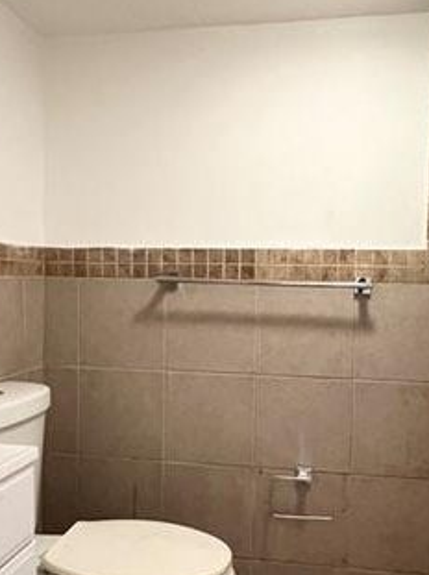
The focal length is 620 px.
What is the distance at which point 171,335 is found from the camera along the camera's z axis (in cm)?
206

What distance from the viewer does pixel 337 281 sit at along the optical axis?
194 centimetres

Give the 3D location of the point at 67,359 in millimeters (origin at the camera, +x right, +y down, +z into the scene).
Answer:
(-502, 256, 2137)

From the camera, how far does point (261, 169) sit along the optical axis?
202cm

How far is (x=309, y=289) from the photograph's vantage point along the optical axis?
1969 millimetres

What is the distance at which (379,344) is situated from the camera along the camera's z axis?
1.91m

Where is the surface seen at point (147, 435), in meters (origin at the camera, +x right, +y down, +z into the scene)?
(-0.22, 0.51, 2.07)

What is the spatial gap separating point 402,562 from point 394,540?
74mm

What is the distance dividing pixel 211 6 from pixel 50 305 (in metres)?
1.09

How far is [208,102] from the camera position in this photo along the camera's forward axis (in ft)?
6.75

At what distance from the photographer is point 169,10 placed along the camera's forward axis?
194 cm

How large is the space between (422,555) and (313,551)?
342 millimetres

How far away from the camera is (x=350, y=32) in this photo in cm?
196

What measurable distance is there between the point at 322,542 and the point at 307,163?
1.22m

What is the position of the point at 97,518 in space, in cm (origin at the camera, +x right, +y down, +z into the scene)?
(-40, 80, 210)

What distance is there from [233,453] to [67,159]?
114 cm

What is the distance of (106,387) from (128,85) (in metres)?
1.01

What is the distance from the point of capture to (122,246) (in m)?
2.12
